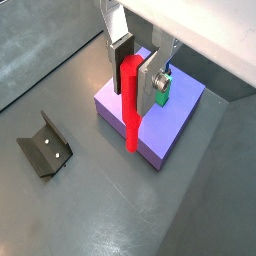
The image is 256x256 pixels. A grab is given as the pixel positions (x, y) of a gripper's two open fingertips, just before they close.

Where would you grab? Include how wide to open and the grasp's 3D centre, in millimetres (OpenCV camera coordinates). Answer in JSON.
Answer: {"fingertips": [[53, 140], [66, 133]], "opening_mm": 37, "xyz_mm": [-179, 20, 426]}

